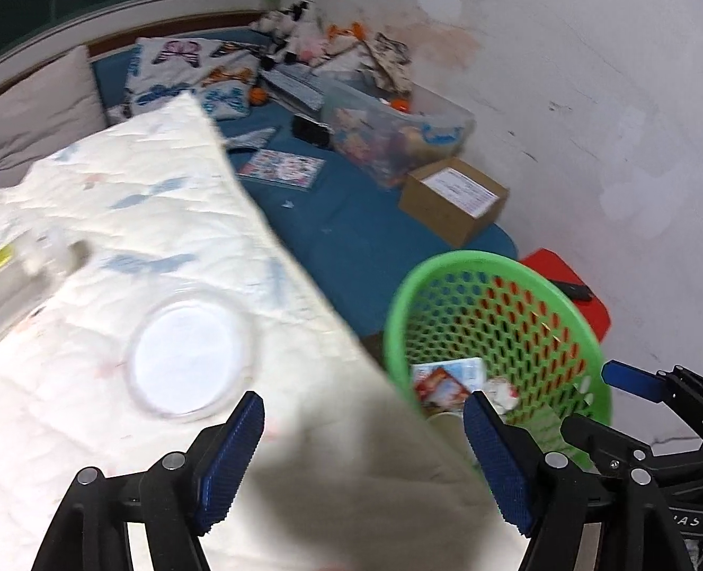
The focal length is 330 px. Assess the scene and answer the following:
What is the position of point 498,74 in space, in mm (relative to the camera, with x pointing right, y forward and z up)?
(408, 721, 614)

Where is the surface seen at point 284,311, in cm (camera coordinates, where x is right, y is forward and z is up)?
(-4.6, 22.0, -1.7)

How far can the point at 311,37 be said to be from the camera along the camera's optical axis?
3.615 ft

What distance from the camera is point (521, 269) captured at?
0.357m

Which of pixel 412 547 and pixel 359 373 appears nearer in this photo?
pixel 412 547

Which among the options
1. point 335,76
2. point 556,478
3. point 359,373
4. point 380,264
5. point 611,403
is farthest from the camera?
point 335,76

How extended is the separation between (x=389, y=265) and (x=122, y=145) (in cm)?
56.5

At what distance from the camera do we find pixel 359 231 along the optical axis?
764 mm

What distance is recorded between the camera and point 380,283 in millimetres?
673

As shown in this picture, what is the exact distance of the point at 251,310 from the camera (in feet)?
0.708

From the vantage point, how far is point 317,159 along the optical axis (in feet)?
3.098

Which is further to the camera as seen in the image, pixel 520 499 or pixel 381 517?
pixel 381 517

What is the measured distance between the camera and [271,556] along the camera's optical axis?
0.121 m

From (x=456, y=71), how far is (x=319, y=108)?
0.482 m

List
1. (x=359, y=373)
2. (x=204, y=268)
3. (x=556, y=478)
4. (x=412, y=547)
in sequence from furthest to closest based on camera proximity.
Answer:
(x=204, y=268)
(x=359, y=373)
(x=412, y=547)
(x=556, y=478)

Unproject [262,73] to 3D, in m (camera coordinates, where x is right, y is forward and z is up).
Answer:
(-0.409, 1.231, 0.977)

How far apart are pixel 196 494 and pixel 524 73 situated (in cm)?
100.4

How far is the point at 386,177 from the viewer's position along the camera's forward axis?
0.879m

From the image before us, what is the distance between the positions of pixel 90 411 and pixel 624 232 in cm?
98.8

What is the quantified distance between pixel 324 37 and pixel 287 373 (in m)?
1.426

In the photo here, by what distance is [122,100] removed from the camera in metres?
0.972

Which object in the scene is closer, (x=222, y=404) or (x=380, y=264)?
(x=222, y=404)

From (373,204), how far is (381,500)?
2.515 feet
